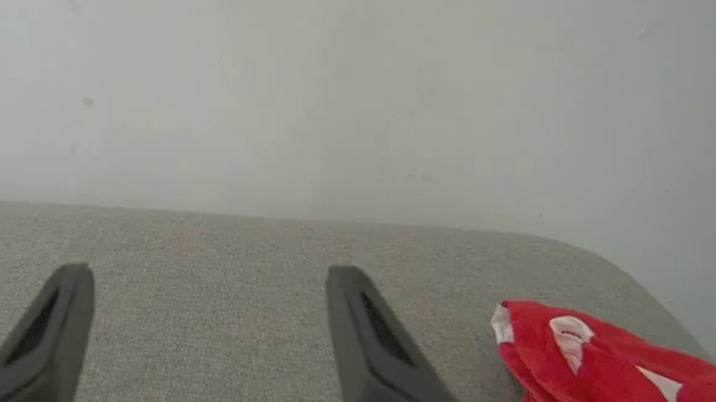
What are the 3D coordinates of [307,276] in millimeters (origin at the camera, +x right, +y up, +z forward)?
(-33, -49, 396)

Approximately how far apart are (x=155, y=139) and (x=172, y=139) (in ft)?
0.053

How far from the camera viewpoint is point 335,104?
556 mm

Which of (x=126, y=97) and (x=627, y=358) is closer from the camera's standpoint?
(x=627, y=358)

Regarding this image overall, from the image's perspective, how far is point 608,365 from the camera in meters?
0.296

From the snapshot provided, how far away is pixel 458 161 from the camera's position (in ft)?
1.976

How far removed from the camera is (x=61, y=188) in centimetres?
55.4

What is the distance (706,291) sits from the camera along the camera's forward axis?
0.718 metres

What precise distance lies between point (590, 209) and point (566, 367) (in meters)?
0.371

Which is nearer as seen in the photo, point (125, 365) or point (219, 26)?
point (125, 365)

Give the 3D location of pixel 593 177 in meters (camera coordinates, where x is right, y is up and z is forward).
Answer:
(0.212, 0.021, 0.630)

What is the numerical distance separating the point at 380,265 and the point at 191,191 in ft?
0.769

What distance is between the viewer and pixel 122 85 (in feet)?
1.690

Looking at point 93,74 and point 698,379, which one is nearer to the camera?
point 698,379

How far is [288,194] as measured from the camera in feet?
1.951

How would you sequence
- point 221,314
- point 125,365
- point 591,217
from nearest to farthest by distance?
point 125,365
point 221,314
point 591,217

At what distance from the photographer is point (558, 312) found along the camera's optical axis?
34.5 cm

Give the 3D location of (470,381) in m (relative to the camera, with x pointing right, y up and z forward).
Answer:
(0.056, -0.094, 0.338)

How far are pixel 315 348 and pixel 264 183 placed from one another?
0.912ft

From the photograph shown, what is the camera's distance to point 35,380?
0.072 m

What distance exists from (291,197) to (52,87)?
0.808 feet

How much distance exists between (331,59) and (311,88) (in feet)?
0.098

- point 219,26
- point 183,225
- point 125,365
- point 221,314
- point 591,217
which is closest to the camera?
point 125,365
